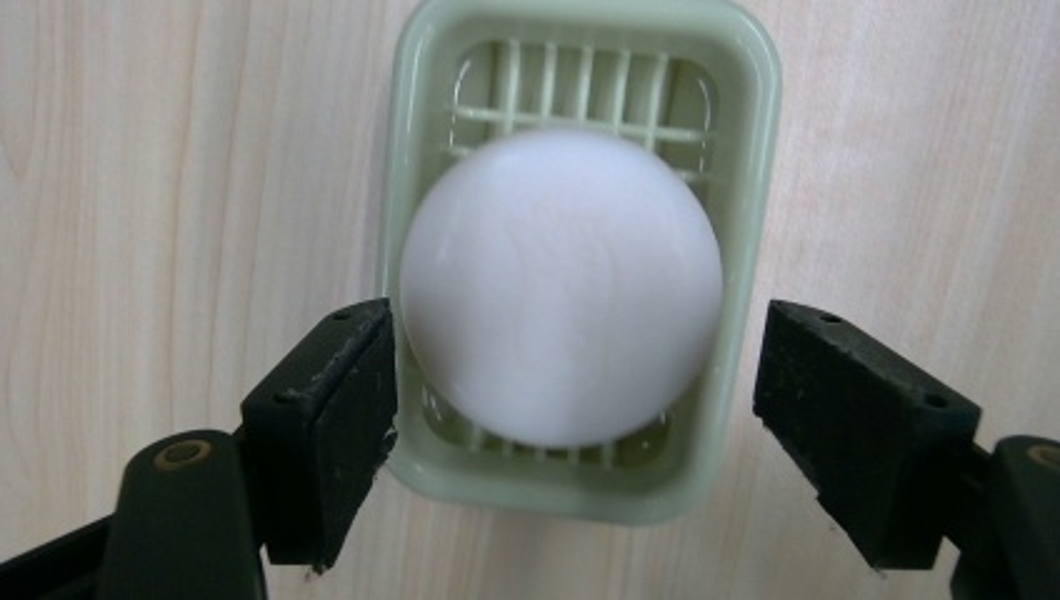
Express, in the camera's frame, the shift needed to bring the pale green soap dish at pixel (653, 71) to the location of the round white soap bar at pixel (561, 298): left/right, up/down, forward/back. left: 23 millimetres, down: 54 millimetres, back: 25 millimetres
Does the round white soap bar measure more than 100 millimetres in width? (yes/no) no
